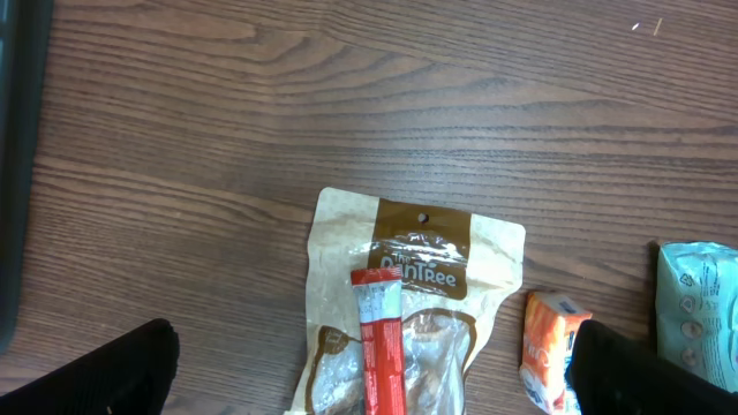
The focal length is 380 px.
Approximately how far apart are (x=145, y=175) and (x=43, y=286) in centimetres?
11.5

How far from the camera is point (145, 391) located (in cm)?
8.3

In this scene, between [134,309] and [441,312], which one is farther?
[134,309]

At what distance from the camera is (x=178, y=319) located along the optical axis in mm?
282

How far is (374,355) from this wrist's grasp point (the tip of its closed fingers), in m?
0.164

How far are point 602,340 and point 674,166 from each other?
27.8 centimetres

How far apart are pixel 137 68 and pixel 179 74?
30mm

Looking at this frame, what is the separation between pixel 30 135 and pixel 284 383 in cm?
26.0

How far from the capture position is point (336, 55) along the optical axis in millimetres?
272

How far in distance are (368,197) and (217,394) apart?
0.627 feet

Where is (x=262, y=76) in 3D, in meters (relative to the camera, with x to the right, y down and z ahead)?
(-0.079, -0.096, 0.271)

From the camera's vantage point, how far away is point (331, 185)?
277 mm

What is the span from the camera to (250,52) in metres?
0.270

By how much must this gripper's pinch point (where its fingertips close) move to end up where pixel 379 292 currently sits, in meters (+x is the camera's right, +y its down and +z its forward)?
(0.007, 0.021, 0.152)

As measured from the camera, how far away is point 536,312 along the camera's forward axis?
266 mm

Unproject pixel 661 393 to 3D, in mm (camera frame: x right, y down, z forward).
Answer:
(49, 31, 63)

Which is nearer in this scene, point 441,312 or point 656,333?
point 441,312

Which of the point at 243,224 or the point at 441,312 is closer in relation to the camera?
the point at 441,312

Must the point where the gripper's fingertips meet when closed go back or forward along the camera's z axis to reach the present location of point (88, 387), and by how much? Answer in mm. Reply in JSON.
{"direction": "back", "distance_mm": 29}

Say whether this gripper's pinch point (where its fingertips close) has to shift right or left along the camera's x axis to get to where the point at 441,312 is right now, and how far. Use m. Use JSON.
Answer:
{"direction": "right", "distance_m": 0.049}

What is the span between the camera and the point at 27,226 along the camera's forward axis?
0.275 meters

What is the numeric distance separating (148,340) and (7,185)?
27.6cm

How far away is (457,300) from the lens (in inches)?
9.88

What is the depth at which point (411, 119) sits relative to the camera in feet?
0.904

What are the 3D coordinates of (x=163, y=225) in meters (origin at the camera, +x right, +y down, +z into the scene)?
(-0.155, 0.013, 0.277)
